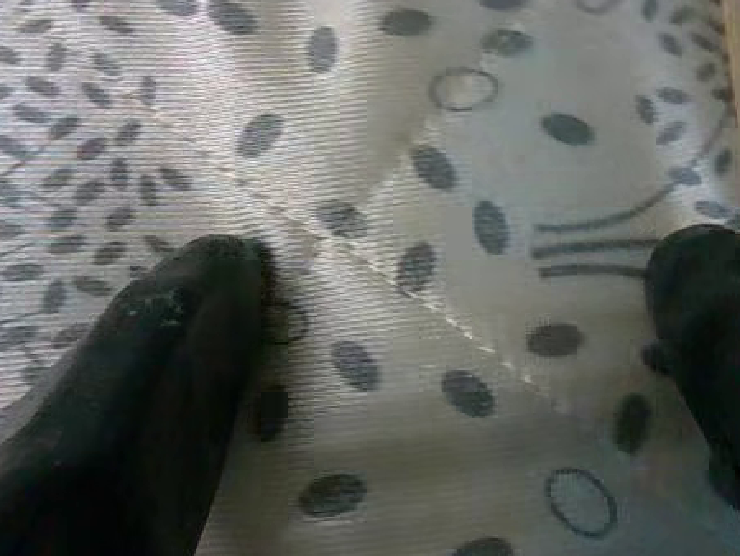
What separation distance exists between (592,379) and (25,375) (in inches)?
3.25

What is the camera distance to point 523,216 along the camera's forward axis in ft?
0.338

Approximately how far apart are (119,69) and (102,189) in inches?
0.84

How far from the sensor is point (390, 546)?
0.299 feet

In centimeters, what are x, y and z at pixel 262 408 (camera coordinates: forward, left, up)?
(9.6, 1.5, -1.8)

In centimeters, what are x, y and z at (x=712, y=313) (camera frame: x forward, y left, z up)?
(7.8, -4.2, -0.4)

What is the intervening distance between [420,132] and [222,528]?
0.064 m

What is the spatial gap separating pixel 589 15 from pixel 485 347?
0.061 metres

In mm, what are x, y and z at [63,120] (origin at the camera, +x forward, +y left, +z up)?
(111, 50, 26)

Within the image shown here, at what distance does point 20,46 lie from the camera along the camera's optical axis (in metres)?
0.115

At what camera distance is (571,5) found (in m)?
0.111

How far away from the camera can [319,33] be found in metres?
0.110

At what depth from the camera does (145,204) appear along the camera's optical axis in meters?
0.109

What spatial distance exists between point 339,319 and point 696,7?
82 mm

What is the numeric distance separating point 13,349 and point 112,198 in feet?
0.086

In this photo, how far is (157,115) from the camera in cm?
11.0

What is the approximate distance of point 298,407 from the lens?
0.098 meters

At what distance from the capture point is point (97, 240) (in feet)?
0.353
